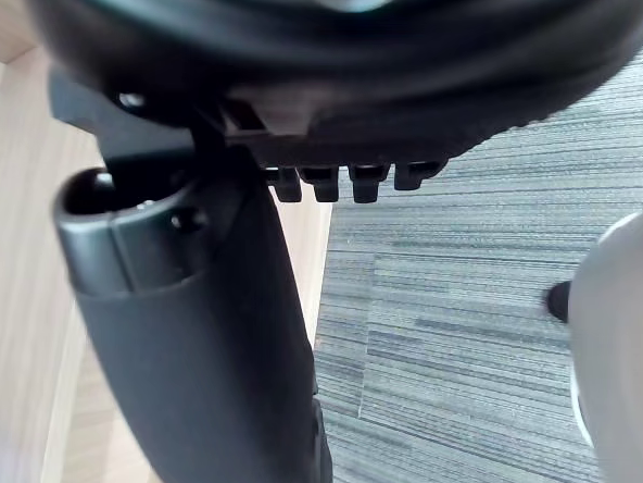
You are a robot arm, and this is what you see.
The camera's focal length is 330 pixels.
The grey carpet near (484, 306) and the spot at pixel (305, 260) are 341 millimeters apart.
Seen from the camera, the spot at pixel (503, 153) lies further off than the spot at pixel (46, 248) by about 229 millimeters.
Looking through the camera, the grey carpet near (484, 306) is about 542 millimeters away.
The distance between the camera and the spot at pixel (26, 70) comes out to 464 millimeters.
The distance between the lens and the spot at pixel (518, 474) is 480 millimeters.
